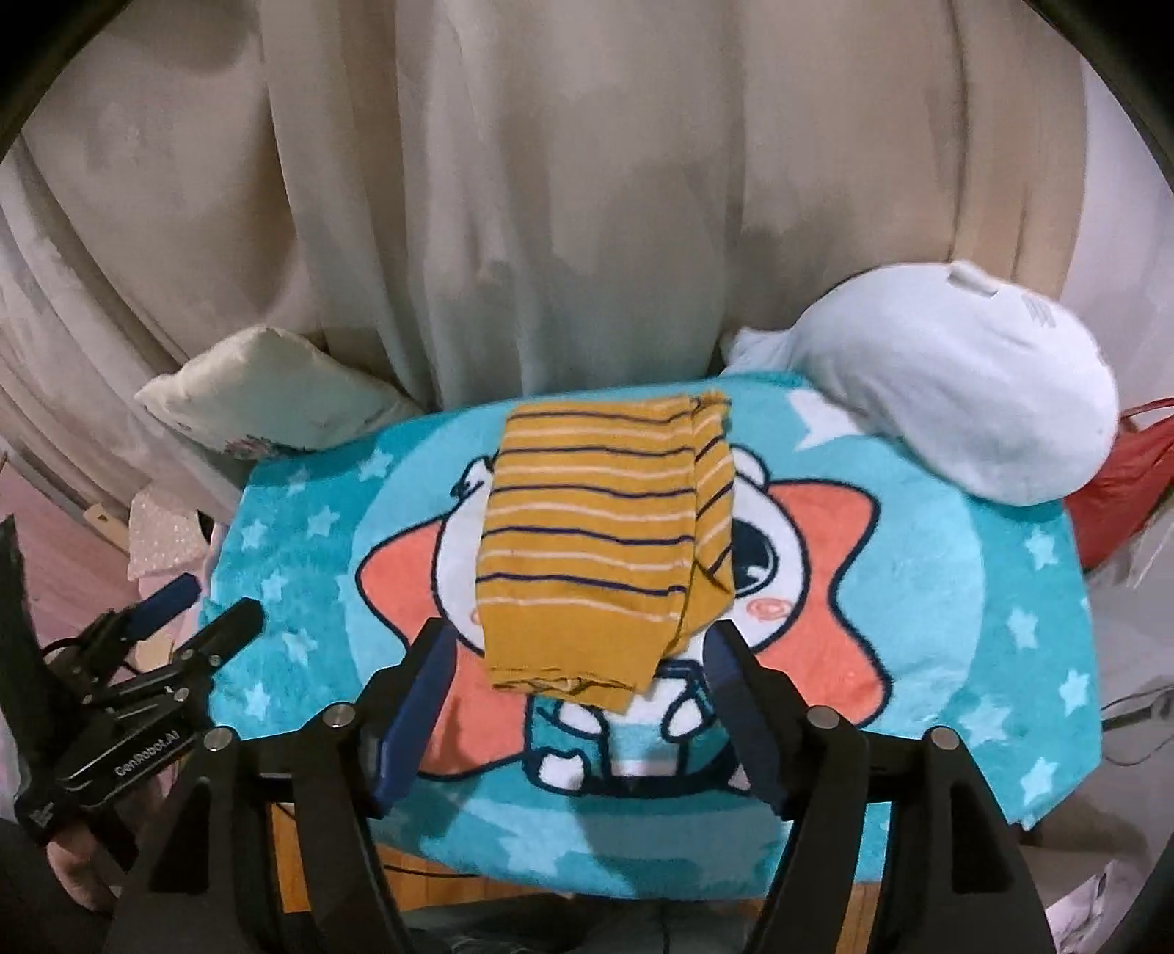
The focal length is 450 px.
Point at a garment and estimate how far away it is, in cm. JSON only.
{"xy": [605, 558], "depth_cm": 36.0}
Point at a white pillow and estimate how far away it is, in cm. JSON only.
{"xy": [258, 395], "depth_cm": 39.5}
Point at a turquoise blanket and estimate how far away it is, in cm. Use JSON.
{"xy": [910, 604], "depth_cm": 30.8}
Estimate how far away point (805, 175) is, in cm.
29.2
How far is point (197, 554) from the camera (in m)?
0.88
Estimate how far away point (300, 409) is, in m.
0.46
